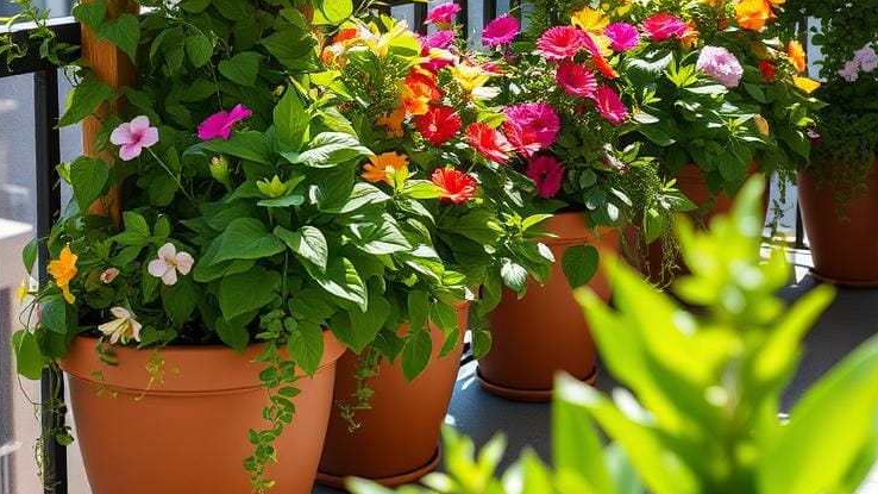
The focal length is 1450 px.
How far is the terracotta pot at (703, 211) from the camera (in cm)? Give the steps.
Edges: (629, 263), (754, 164)
True size ≈ 33.8 cm
Apparent size = √((754 - 629)² + (263 - 164)²) = 159 px
Depth = focal length × true size / apparent size = 1450 × 33.8 / 159 = 308.2 cm
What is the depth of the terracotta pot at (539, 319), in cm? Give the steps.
Edges: (566, 212), (532, 402)
True size ≈ 36.7 cm
Apparent size = √((566 - 532)² + (402 - 212)²) = 193 px
Depth = focal length × true size / apparent size = 1450 × 36.7 / 193 = 275.7 cm
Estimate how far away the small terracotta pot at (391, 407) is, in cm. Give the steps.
Edges: (467, 303), (320, 482)
True size ≈ 37.9 cm
Apparent size = √((467 - 320)² + (482 - 303)²) = 232 px
Depth = focal length × true size / apparent size = 1450 × 37.9 / 232 = 236.9 cm
